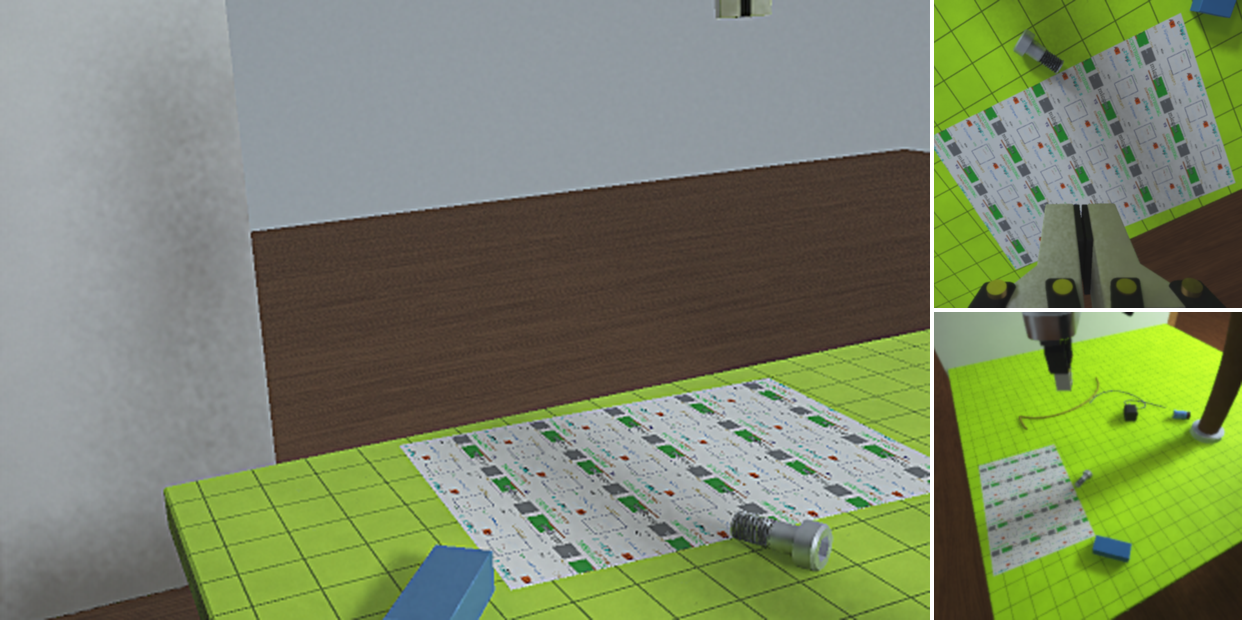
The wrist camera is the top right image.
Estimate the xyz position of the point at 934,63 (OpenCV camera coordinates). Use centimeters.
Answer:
(-15.8, -9.3, 35.5)

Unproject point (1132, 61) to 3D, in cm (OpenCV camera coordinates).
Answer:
(4.5, -9.5, 37.6)

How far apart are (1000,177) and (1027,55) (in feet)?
0.48

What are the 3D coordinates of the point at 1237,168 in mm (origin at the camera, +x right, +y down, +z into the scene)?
(173, 17, 440)

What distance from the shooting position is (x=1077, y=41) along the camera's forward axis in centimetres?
36.2

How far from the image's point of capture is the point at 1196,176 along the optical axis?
0.44 m

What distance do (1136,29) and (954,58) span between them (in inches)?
7.30

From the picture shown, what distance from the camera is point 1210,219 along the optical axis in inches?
49.28

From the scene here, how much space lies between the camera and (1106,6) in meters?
0.35

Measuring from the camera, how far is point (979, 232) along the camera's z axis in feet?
1.45

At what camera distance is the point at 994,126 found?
38.9 cm

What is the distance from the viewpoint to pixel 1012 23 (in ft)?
1.14

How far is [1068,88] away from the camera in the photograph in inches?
14.97

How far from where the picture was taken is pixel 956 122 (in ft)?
1.25
